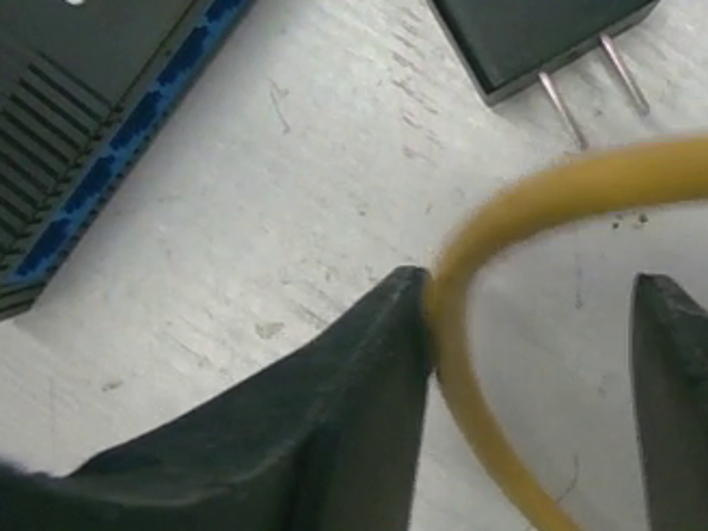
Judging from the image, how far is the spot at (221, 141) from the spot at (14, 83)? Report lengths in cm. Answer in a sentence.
The direct distance between the spot at (221, 141) and the spot at (14, 83) works out to 3.8 centimetres.
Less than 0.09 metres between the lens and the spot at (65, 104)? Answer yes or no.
No.
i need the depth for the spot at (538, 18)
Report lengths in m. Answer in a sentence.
The distance from the camera to the spot at (538, 18) is 0.149 metres.
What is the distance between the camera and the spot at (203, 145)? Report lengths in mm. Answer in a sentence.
From the viewpoint of this photo, the spot at (203, 145) is 191 millimetres away.
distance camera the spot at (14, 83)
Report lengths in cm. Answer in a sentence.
The spot at (14, 83) is at a depth of 17.0 centimetres.
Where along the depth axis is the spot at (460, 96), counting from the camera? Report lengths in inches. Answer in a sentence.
In camera coordinates, the spot at (460, 96) has a depth of 7.0 inches.
